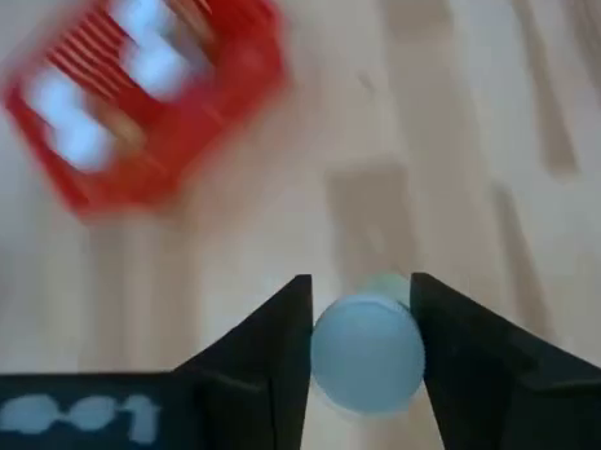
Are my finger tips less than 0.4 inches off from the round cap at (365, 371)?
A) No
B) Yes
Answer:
A
